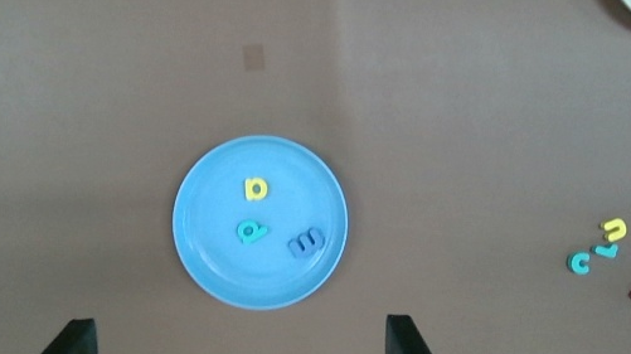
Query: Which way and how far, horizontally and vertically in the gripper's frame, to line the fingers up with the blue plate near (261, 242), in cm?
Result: left: 0.6 cm and down: 9.1 cm
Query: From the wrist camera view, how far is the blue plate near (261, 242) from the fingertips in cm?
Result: around 41.2 cm
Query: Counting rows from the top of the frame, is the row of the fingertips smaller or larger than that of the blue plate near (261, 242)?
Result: larger
